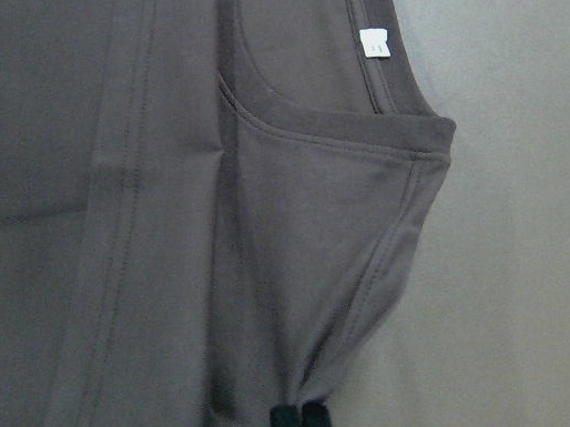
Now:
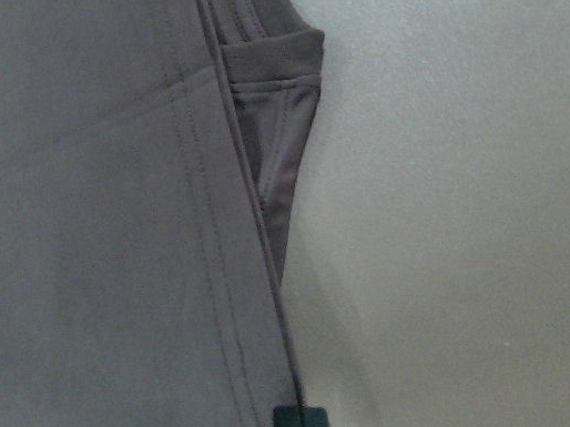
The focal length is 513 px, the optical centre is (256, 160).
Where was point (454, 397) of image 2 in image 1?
out of view
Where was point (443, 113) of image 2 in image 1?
out of view
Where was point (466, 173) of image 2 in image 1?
out of view
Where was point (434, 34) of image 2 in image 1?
out of view
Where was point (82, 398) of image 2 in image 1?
out of view
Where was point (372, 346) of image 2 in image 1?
out of view
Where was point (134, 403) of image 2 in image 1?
out of view
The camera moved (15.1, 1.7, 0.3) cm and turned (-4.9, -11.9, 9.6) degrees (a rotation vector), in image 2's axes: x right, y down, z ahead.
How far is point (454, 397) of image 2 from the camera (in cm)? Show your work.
Same point in image 1: out of view, so can't triangulate
Estimated depth ≈ 16.4 cm
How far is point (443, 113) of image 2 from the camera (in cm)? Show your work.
Same point in image 1: out of view, so can't triangulate
Estimated depth ≈ 18.8 cm
